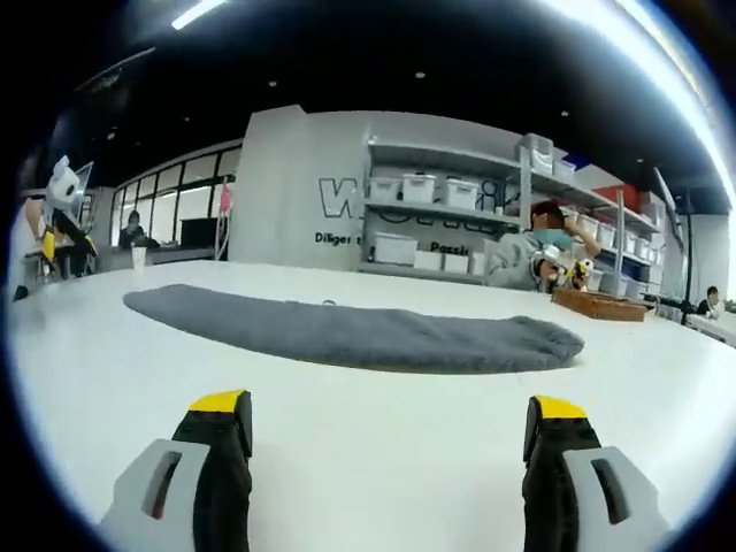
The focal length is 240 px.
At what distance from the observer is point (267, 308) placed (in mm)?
314

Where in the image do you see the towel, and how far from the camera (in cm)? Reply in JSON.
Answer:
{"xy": [357, 328], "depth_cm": 29.3}

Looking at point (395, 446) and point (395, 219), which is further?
point (395, 219)

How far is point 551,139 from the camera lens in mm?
2210

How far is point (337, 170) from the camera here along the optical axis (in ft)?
8.33

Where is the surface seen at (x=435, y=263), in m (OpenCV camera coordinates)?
(0.497, -0.213, 2.209)

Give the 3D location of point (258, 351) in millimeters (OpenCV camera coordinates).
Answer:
(-127, 66, 221)

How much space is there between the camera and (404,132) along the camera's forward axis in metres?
2.44

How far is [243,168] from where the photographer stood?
95.13 inches

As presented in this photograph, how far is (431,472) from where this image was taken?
0.334 feet

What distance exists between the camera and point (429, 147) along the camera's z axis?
188.1 centimetres

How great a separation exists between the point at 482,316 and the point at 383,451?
1.294 ft

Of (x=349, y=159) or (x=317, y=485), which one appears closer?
(x=317, y=485)

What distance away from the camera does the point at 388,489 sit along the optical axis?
90mm

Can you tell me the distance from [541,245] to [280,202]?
8.559 feet

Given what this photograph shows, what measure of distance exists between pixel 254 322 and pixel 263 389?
0.13m

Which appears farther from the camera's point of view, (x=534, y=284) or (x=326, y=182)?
(x=326, y=182)

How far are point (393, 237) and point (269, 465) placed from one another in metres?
2.21
